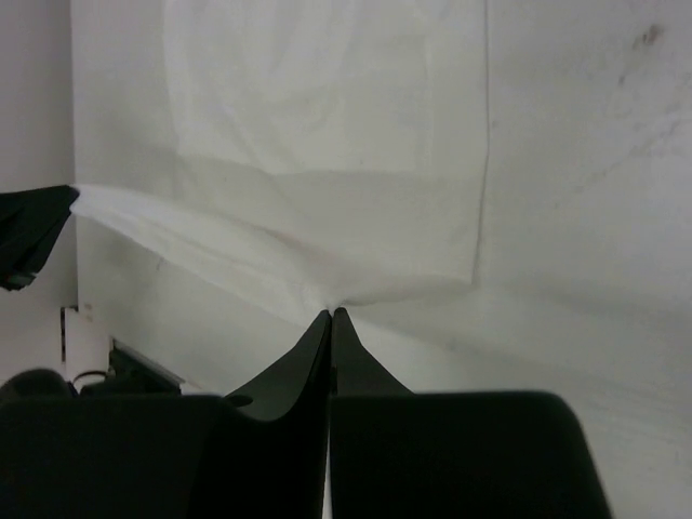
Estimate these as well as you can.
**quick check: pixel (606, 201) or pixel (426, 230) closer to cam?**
pixel (606, 201)

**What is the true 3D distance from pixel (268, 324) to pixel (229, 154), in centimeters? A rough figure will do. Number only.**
15

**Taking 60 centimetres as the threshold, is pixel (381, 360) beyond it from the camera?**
No.

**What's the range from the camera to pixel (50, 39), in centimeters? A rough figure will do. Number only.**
66

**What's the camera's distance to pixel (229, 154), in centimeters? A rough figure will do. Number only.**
37

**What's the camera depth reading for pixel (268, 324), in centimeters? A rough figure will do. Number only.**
35

